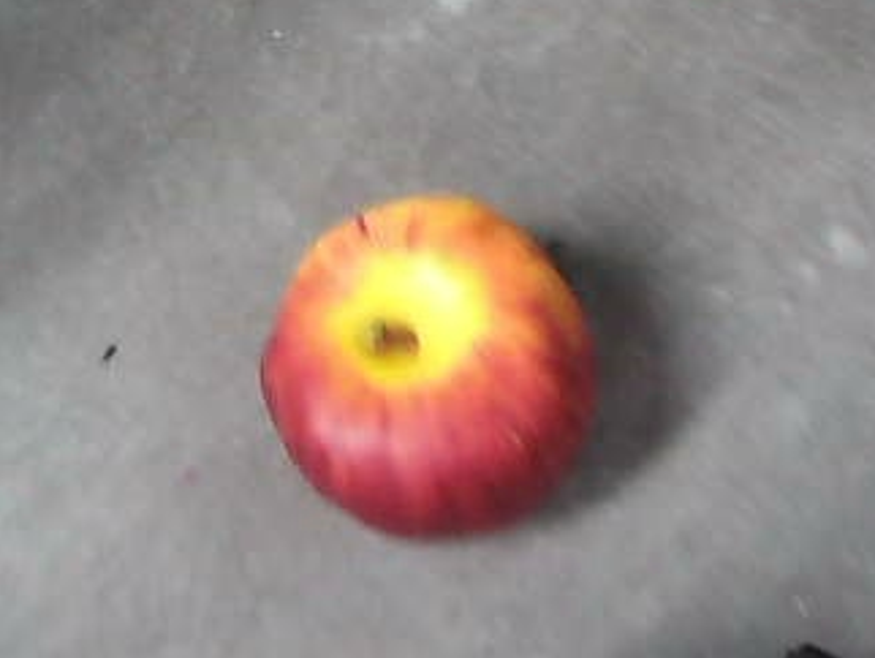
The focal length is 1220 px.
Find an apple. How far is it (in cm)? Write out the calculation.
Position in the image: (430, 357)
Opposite edges: (294, 276), (572, 461)
Size in pixels = sqrt((572 - 294)^2 + (461 - 276)^2) = 334 px
True size ≈ 7.1 cm
Depth = focal length * true size / size in pixels = 1220 * 7.1 / 334 = 25.9 cm
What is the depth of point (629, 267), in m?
0.30
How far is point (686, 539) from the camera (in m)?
0.28
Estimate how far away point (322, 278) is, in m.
0.26
